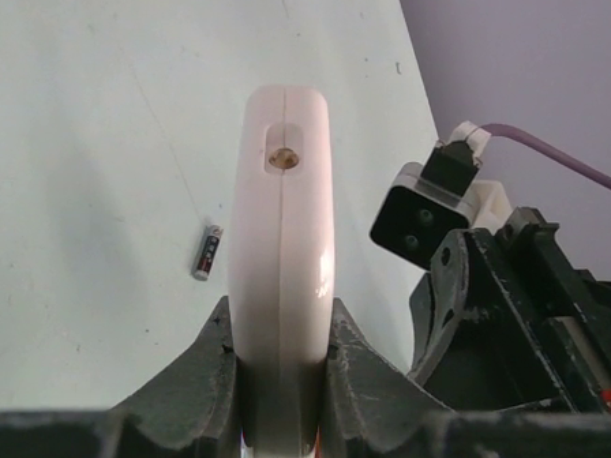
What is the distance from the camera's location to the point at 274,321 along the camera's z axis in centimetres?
9.4

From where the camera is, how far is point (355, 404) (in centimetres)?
8.0

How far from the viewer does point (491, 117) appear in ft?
2.54

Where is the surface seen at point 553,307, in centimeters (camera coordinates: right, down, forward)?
(9.3, 3.0, 22.1)

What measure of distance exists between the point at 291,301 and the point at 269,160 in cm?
2.7

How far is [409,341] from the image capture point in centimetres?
62.9

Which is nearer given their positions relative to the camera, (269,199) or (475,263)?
(269,199)

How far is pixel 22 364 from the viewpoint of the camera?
314mm

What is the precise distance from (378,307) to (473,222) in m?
0.34

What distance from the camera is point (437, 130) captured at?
0.82 m

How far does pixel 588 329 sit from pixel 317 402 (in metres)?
0.14

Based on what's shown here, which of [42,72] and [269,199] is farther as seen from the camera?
[42,72]

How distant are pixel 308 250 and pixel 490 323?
145mm

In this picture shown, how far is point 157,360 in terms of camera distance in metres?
0.38

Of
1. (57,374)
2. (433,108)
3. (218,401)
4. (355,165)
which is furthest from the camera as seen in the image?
(433,108)

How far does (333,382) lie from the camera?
0.300ft

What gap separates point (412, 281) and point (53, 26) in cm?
44.2

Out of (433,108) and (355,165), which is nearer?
(355,165)

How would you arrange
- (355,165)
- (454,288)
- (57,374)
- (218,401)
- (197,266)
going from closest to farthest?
(218,401)
(454,288)
(57,374)
(197,266)
(355,165)

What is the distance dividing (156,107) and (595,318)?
31.9 centimetres

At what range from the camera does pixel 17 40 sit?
1.125 feet

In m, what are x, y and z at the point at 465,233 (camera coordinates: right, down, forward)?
(0.064, 0.002, 0.237)

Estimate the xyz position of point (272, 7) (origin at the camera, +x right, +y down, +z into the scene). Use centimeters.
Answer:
(-3.1, -20.3, 53.9)
